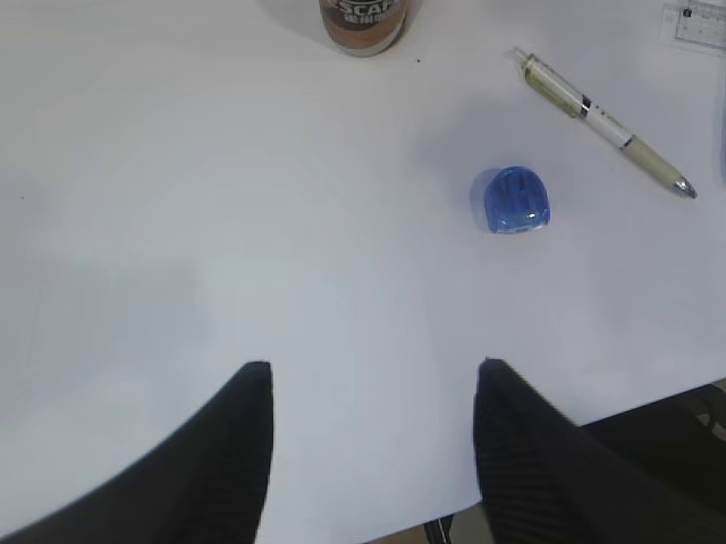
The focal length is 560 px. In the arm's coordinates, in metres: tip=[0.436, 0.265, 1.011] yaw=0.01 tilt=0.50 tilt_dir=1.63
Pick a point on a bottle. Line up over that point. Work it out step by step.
Bottle: at (364, 27)
Going straight down, the gripper lands at: (380, 352)
Gap right in the picture ≈ -0.010 m
Gap up in the picture ≈ 0.195 m
Picture right, in the arm's axes = (cos(yaw), sin(yaw)) = (cos(0.01), sin(0.01)) = (1.000, 0.010)
Picture up, in the arm's axes = (-sin(yaw), cos(yaw)) = (-0.010, 1.000)
Move = gap right * picture right + gap up * picture up = -0.010 * (1.000, 0.010) + 0.195 * (-0.010, 1.000) = (-0.012, 0.195) m
New position = tip + move = (0.436, 0.265) + (-0.012, 0.195) = (0.424, 0.460) m
Distance to move = sqrt((-0.012)^2 + 0.195^2) = 0.195 m
Lined up already (within 0.02 m)? 0.195 >= 0.02, so no
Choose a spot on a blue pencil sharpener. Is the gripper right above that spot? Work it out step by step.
Blue pencil sharpener: at (515, 197)
Going straight down, the gripper lands at: (380, 352)
Gap right in the picture ≈ 0.083 m
Gap up in the picture ≈ 0.096 m
Picture right, in the arm's axes = (cos(yaw), sin(yaw)) = (cos(0.01), sin(0.01)) = (1.000, 0.010)
Picture up, in the arm's axes = (-sin(yaw), cos(yaw)) = (-0.010, 1.000)
Move = gap right * picture right + gap up * picture up = 0.083 * (1.000, 0.010) + 0.096 * (-0.010, 1.000) = (0.082, 0.097) m
New position = tip + move = (0.436, 0.265) + (0.082, 0.097) = (0.518, 0.362) m
Distance to move = sqrt(0.082^2 + 0.097^2) = 0.127 m
Lined up (within 0.02 m)? 0.127 >= 0.02, so no
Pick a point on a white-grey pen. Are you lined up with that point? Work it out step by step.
White-grey pen: at (540, 76)
Going straight down, the gripper lands at: (380, 352)
Gap right in the picture ≈ 0.103 m
Gap up in the picture ≈ 0.178 m
Picture right, in the arm's axes = (cos(yaw), sin(yaw)) = (cos(0.01), sin(0.01)) = (1.000, 0.010)
Picture up, in the arm's axes = (-sin(yaw), cos(yaw)) = (-0.010, 1.000)
Move = gap right * picture right + gap up * picture up = 0.103 * (1.000, 0.010) + 0.178 * (-0.010, 1.000) = (0.101, 0.179) m
New position = tip + move = (0.436, 0.265) + (0.101, 0.179) = (0.537, 0.444) m
Distance to move = sqrt(0.101^2 + 0.179^2) = 0.206 m
Lined up (within 0.02 m)? 0.206 >= 0.02, so no
